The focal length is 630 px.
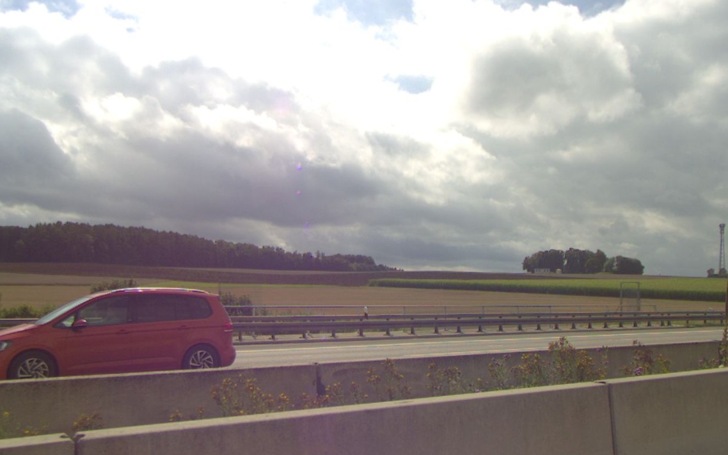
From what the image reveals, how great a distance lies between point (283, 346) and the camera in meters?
12.0

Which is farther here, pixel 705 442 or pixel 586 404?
pixel 705 442

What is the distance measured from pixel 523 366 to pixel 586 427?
2200mm

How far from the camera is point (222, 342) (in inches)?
442

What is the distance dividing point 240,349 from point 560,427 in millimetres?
8183

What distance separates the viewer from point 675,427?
4855mm

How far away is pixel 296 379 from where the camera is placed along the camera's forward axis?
5.47 metres

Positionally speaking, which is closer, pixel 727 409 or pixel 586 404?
pixel 586 404

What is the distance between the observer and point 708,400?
510cm

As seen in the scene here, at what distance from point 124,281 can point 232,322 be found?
3833 centimetres

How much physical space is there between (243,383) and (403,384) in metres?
2.05

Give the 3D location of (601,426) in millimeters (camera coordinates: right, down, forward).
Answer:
(1612, 1315, 4352)

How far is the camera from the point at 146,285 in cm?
4826

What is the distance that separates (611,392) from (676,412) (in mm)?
824

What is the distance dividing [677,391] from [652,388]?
1.12ft

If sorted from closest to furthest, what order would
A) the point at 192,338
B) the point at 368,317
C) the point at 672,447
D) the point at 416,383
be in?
the point at 672,447 → the point at 416,383 → the point at 192,338 → the point at 368,317

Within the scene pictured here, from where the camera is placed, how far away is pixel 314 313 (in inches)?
496

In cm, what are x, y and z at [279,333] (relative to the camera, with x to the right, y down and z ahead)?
(-164, 196, 1187)

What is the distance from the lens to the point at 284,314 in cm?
1213

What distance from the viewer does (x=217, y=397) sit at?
492 centimetres

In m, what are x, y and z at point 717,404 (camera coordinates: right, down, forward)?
(2.81, 1.37, 5.18)

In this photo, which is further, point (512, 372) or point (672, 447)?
point (512, 372)

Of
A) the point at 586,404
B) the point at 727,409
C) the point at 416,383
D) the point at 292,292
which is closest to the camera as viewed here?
the point at 586,404
